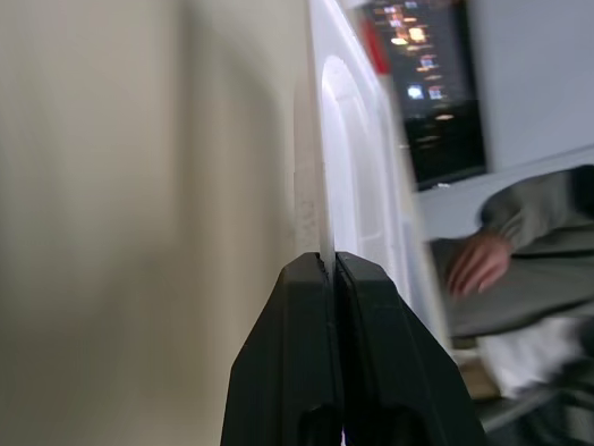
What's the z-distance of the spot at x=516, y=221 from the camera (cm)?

91.2 centimetres

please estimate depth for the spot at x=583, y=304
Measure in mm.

905 millimetres

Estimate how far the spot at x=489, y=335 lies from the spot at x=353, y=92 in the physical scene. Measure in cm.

87.8 centimetres

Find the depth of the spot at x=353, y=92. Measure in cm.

20.4 centimetres

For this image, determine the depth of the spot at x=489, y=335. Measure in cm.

94.0 centimetres

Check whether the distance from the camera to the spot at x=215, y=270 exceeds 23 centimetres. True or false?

False

